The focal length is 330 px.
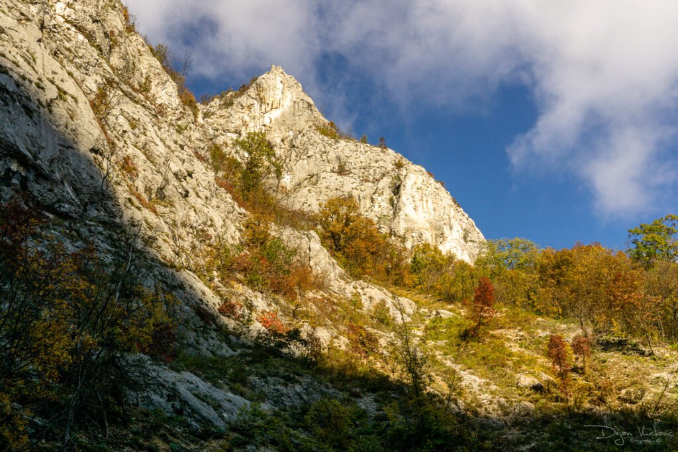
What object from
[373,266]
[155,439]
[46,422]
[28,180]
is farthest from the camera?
[373,266]

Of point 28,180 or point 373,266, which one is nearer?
point 28,180

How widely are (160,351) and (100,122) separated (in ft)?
61.9

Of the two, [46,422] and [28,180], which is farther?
[28,180]

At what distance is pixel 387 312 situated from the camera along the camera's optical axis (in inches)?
1211

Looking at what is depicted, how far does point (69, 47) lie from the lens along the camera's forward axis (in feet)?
83.9

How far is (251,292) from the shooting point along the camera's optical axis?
23.5 meters

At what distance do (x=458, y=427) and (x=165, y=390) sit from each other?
35.4 feet

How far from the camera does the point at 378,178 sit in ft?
222

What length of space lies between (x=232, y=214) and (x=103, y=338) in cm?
2646

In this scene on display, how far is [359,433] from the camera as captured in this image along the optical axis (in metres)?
11.8

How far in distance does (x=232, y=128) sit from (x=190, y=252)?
5101cm

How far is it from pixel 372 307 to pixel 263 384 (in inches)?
743

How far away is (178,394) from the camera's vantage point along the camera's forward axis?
8.95m

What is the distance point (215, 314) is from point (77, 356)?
13557 mm

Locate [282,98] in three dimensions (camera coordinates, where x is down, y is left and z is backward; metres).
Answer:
(-28.86, 12.79, -74.94)

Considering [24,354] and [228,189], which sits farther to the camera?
[228,189]

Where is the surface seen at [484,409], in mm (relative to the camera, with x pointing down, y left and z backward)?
(8894, -7022, -16031)

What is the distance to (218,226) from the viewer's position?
92.2ft

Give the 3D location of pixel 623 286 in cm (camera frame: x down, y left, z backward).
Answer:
(396, -1851, -2159)

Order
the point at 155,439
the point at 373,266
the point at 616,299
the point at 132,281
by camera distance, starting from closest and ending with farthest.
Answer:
the point at 155,439
the point at 132,281
the point at 616,299
the point at 373,266

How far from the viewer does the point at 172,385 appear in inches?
357

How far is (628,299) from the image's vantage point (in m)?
20.0
